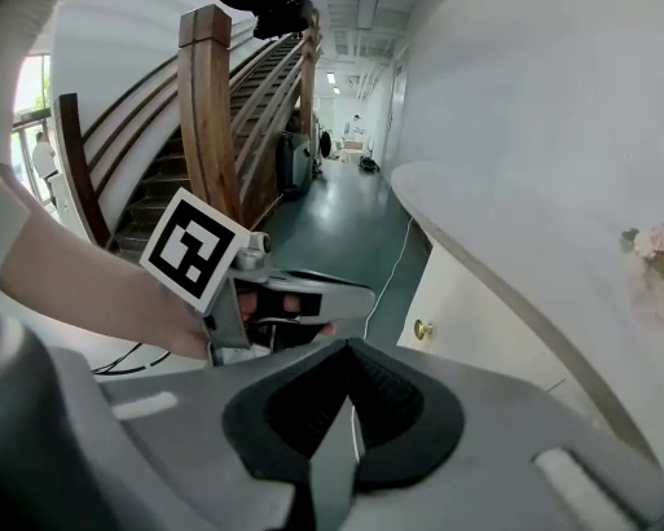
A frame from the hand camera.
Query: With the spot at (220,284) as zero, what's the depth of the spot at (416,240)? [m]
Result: around 1.526 m
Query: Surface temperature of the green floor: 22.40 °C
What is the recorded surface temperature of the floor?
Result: 22.40 °C
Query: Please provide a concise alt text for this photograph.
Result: Gripper view of a hallway with wooden stairs
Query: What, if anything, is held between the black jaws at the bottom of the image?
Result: The black jaws do not appear to be holding any object.
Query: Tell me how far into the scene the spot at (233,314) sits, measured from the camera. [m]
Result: around 0.131 m
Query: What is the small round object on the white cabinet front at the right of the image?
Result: It is a brass-coloured knob.
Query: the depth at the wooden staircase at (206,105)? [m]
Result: around 0.538 m
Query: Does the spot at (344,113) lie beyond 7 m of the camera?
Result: nope
